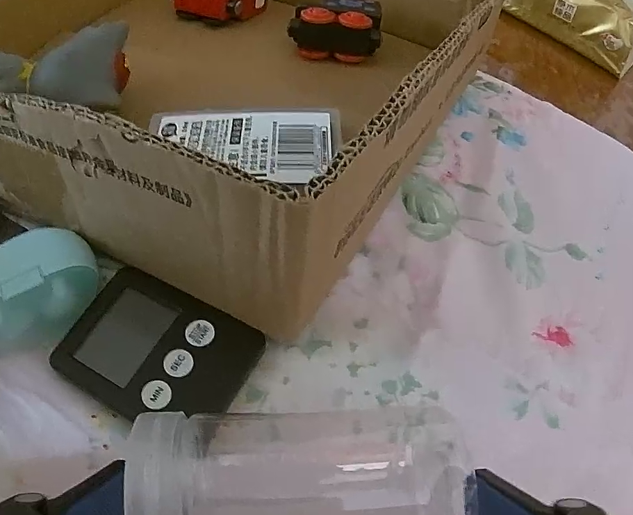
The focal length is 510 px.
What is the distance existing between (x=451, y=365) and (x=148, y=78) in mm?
221

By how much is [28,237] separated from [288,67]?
0.568ft

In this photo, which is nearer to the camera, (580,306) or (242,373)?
(242,373)

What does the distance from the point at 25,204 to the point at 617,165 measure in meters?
0.334

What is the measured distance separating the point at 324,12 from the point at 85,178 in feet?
0.581

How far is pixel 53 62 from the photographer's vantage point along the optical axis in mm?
209

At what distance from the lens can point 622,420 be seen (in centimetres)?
18.2

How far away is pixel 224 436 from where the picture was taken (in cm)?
11.5

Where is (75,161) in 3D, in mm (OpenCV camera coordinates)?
(-80, -35, 160)

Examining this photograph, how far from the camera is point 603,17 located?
0.353 meters

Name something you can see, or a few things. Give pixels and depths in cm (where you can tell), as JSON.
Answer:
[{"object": "empty clear jar", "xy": [299, 498]}, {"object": "labelled packet", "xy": [249, 140], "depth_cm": 21.8}, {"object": "tissue pack", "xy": [577, 12], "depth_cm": 36.7}]

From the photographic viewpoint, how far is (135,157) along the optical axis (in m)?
0.143

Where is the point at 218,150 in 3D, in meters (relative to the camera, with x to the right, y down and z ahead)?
(-0.041, -0.046, 0.214)

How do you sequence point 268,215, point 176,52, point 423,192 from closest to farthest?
point 268,215
point 423,192
point 176,52

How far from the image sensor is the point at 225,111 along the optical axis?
0.229 meters

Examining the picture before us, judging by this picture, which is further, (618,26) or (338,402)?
(618,26)

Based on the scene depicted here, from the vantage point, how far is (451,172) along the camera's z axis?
0.853ft

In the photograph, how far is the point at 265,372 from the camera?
181 millimetres
